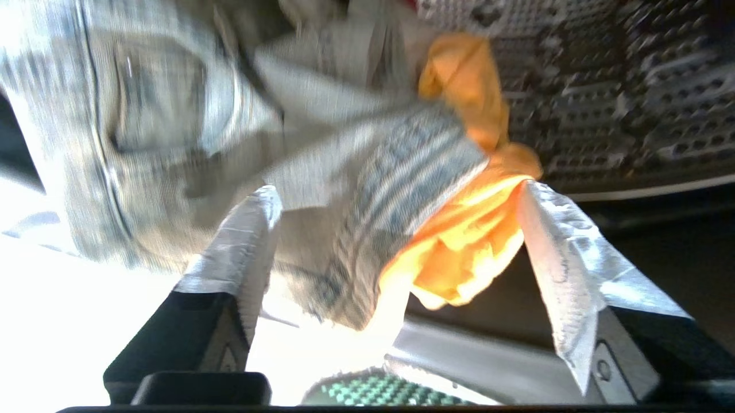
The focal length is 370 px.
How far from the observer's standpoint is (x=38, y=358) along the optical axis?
0.48 meters

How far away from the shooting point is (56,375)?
0.49 meters

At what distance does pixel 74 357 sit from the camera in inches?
19.75

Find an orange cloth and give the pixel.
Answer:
(459, 246)

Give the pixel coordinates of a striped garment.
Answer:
(396, 190)
